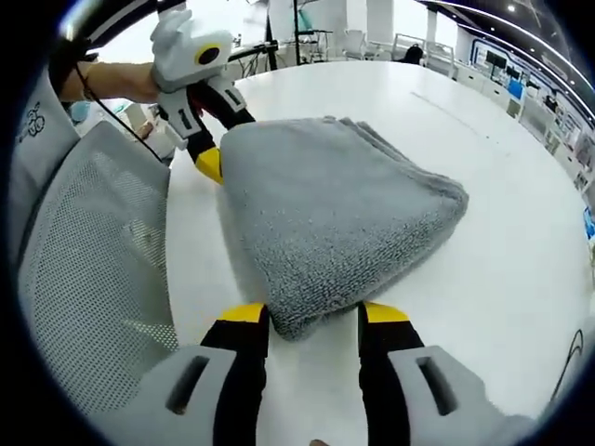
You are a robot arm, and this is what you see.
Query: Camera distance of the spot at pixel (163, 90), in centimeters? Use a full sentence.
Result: Measured from the camera, the spot at pixel (163, 90) is 12.7 centimeters away.
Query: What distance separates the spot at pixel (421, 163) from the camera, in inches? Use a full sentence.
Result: The estimated depth of the spot at pixel (421, 163) from the camera is 8.6 inches.
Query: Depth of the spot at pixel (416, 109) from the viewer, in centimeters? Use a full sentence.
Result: In camera coordinates, the spot at pixel (416, 109) has a depth of 32.6 centimeters.
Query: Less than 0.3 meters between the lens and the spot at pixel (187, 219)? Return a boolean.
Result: True
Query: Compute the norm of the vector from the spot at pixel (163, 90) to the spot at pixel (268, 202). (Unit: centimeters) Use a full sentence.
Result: From the spot at pixel (163, 90) to the spot at pixel (268, 202) it is 16.7 centimeters.
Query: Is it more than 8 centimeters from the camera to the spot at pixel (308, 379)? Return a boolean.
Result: True
